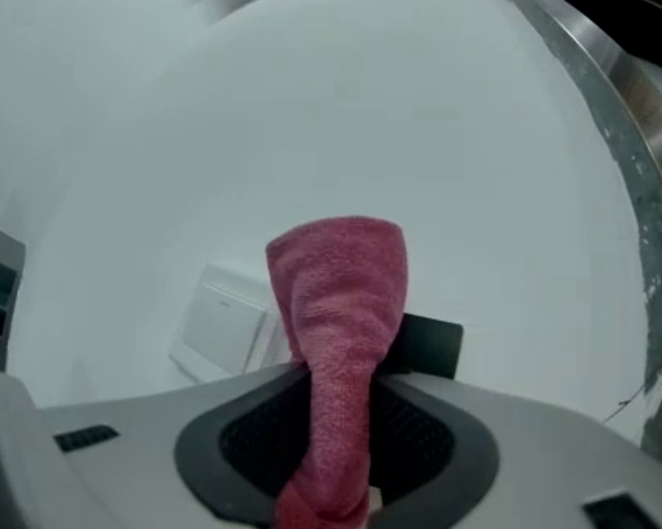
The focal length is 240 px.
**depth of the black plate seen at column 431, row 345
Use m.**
0.102 m

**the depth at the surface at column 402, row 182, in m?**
0.149 m

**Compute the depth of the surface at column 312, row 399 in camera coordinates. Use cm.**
9.2 cm

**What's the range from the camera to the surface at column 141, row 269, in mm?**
212 mm

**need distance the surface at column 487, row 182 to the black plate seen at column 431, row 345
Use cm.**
10.8 cm

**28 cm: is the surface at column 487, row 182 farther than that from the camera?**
no

